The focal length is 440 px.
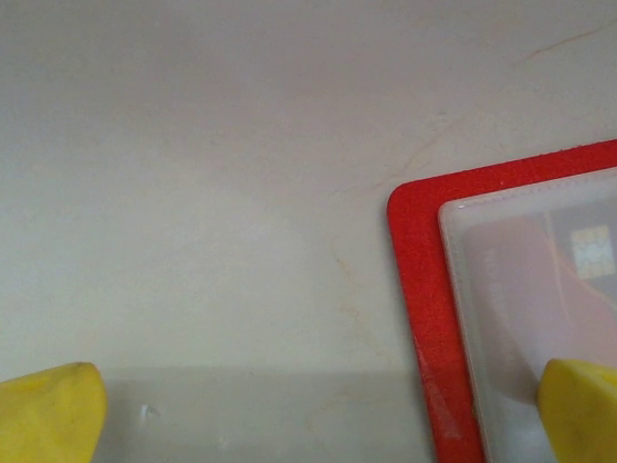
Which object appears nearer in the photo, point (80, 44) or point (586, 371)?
point (586, 371)

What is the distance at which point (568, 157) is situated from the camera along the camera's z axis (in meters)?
0.098

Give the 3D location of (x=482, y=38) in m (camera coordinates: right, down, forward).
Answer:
(0.041, -0.045, 0.099)

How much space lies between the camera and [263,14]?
103 millimetres

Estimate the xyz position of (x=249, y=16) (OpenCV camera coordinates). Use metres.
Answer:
(-0.014, -0.052, 0.104)

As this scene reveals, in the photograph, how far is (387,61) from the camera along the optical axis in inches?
3.99

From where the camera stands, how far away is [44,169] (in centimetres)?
10.9

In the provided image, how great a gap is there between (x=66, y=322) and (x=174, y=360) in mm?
29

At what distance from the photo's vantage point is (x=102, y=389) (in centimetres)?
9.6

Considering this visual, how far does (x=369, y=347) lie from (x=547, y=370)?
38 mm

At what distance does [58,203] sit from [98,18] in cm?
4.7

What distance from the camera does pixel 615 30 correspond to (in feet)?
0.318

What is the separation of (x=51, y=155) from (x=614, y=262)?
0.138m

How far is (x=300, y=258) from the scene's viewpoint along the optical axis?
10.4cm

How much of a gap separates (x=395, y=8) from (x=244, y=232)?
0.064 m

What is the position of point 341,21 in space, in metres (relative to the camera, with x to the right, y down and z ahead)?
(0.008, -0.050, 0.102)

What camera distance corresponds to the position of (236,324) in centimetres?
10.6

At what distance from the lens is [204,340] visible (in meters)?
0.107

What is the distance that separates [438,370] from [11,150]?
0.118 m
